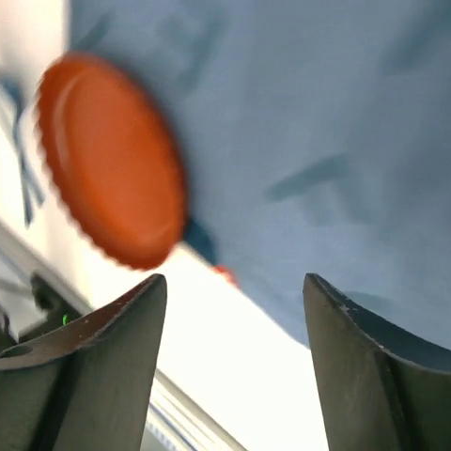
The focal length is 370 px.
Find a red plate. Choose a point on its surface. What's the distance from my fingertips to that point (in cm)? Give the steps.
Where the fingertips would meet: at (234, 278), depth ≈ 14.9 cm
Red plate: at (108, 143), depth ≈ 30.3 cm
Forward = object depth - fingertip depth = 30.3 - 14.9 = 15.4 cm
Right of the fingertips ≈ -10.8 cm
Down from the fingertips ≈ -9.1 cm
Distance = √(forward² + right² + down²) = √(15.4² + (-10.8)² + (-9.1)²) = 20.9 cm
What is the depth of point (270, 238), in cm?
24.0
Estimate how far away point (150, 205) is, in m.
0.302
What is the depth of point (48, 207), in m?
0.439
